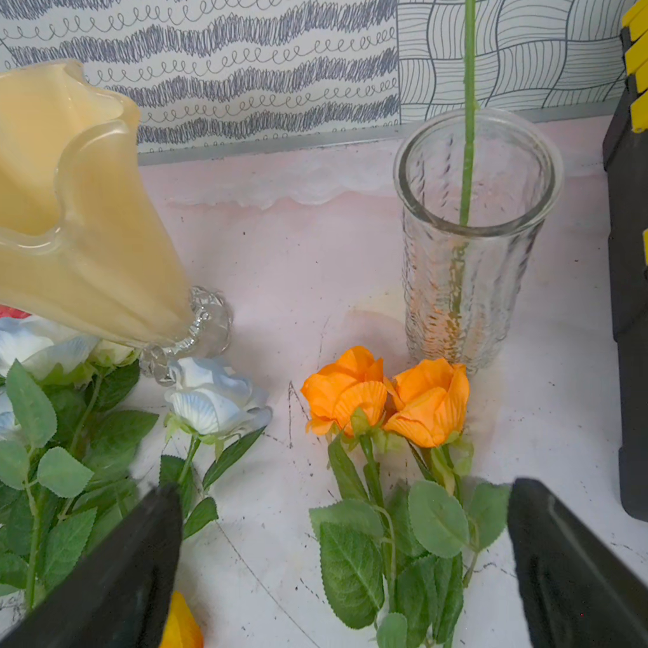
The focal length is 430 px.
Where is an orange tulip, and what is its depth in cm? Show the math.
Pixel: (432, 387)
Edges: (394, 395), (465, 409)
Size in pixels = √((465 - 394)² + (409 - 395)²) = 72 px
Physical size ≈ 5.1 cm
Distance from the camera = focal length × physical size / size in pixels = 430 × 5.1 / 72 = 30.5 cm
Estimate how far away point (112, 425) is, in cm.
36.6
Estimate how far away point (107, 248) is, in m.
0.23
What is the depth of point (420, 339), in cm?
31.2
